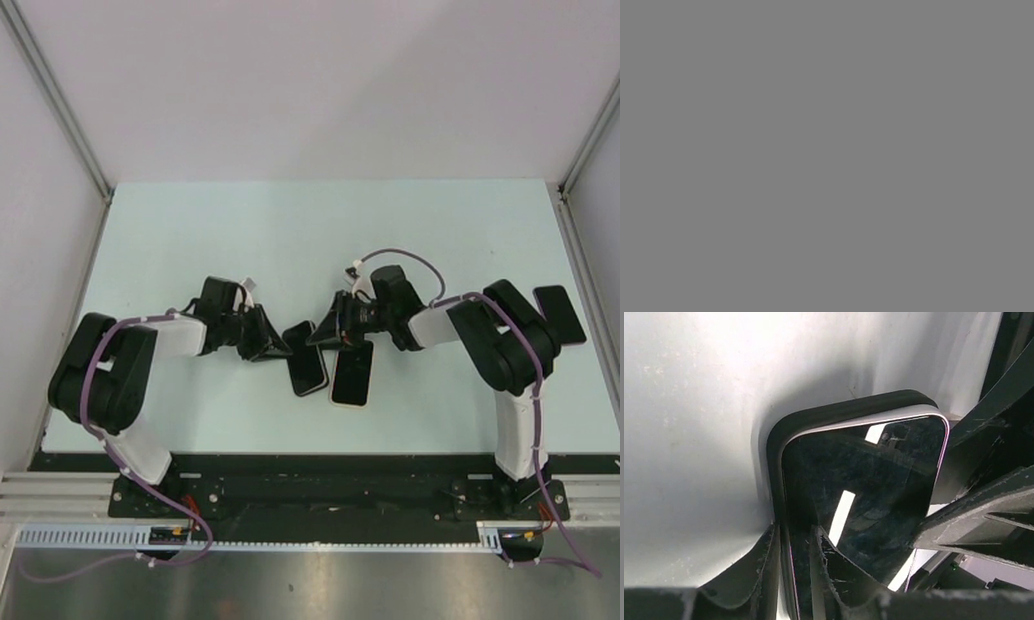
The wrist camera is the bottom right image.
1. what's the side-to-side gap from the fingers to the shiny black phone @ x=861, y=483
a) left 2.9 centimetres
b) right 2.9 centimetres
b
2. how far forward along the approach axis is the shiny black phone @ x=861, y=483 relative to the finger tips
1.1 centimetres
